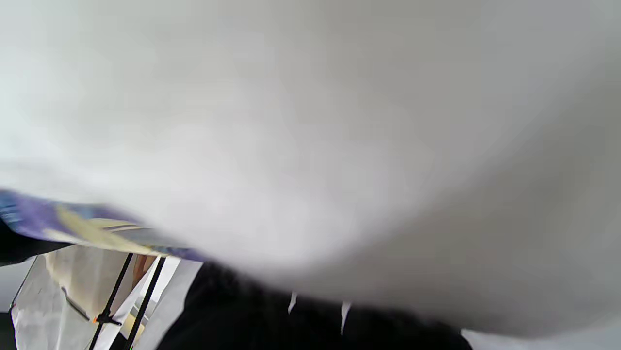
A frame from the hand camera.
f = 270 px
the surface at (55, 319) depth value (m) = 1.37
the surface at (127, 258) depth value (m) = 1.24
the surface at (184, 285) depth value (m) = 0.83
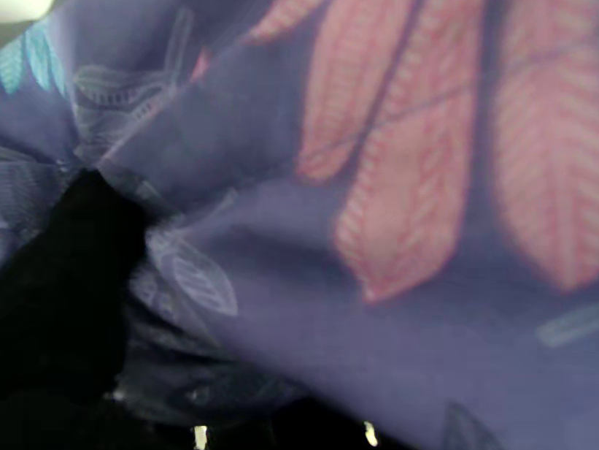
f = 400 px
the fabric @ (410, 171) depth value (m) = 0.06
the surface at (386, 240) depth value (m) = 0.06
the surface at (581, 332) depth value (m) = 0.06
